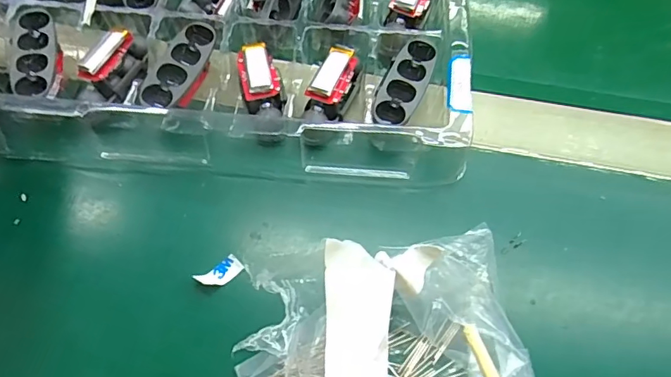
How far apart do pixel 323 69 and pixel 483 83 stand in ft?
0.353

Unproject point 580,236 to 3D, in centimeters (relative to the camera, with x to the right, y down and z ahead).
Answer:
(13.6, 2.6, 27.6)

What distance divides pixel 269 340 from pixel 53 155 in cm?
17.7

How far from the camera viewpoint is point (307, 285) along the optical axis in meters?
0.217

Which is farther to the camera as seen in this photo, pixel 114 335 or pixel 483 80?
pixel 483 80

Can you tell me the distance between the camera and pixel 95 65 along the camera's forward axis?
28.4 centimetres

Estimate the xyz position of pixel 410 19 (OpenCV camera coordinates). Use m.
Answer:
(0.047, -0.106, 0.314)

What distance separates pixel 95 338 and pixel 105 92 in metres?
0.137

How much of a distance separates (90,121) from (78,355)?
13.1 cm

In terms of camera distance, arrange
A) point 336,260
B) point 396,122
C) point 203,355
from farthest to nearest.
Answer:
point 396,122 → point 203,355 → point 336,260

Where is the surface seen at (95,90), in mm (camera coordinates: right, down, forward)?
(-138, -57, 288)

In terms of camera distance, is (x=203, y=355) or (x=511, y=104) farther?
(x=511, y=104)

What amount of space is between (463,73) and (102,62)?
20.5 cm

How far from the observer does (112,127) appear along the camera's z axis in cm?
29.7

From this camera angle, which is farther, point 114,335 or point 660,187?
point 660,187

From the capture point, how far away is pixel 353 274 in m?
0.214

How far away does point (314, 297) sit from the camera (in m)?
0.217

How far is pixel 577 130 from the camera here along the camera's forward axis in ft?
0.997

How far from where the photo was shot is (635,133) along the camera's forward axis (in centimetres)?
30.3

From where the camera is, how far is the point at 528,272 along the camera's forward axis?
0.269m

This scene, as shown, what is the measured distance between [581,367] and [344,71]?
0.201m

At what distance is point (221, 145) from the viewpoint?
0.986 ft

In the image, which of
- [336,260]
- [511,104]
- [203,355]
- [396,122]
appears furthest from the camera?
[511,104]
